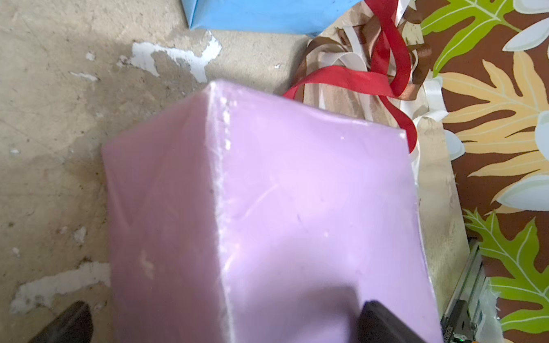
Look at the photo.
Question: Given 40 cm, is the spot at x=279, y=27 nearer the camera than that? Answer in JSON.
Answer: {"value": true}

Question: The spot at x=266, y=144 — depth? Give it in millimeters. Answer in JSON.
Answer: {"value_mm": 76}

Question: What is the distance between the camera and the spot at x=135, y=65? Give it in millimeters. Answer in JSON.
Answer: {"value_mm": 126}

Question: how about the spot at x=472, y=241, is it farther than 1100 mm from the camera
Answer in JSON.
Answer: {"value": false}

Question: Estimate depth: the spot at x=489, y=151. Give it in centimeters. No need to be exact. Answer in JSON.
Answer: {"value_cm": 60}

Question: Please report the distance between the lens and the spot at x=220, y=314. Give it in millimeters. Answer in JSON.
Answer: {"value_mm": 61}

